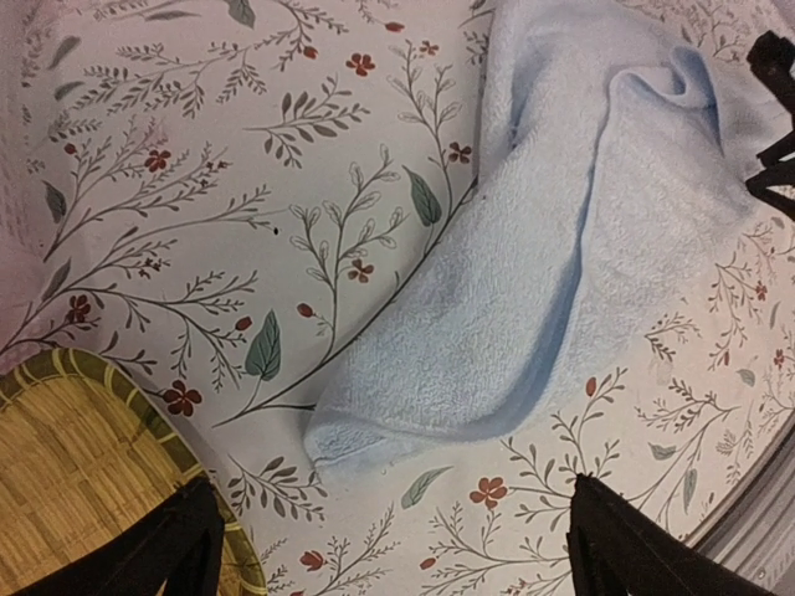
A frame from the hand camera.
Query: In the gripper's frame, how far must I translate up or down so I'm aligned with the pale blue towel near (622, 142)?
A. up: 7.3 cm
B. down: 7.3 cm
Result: A. up: 7.3 cm
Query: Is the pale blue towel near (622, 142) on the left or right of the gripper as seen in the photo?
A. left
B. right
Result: B. right
